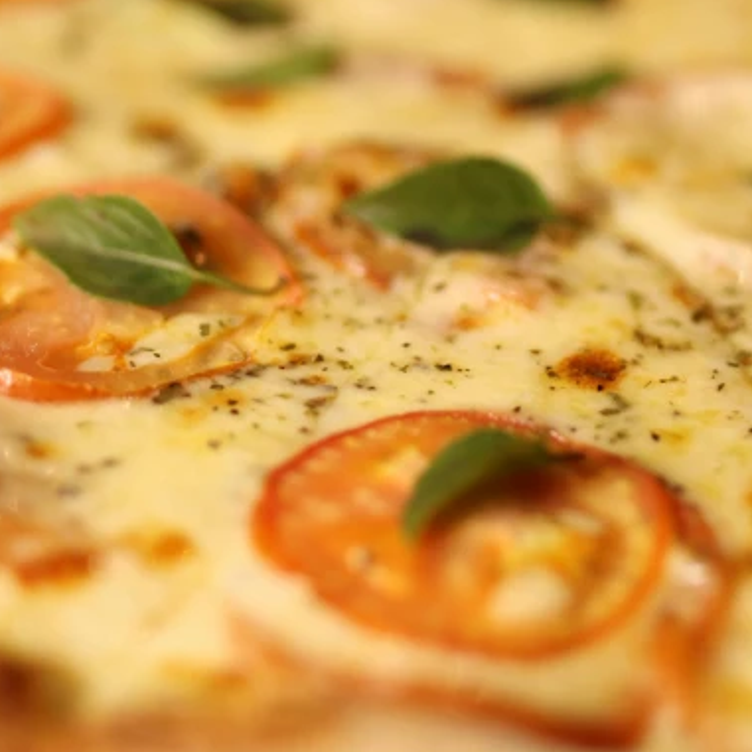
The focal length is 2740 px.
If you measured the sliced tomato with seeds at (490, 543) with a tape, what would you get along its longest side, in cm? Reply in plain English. 6.5 cm or so.
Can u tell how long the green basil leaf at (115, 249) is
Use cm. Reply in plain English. About 4.2 cm, I think.
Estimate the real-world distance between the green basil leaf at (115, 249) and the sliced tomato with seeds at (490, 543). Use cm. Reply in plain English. They're about 9.0 cm apart.
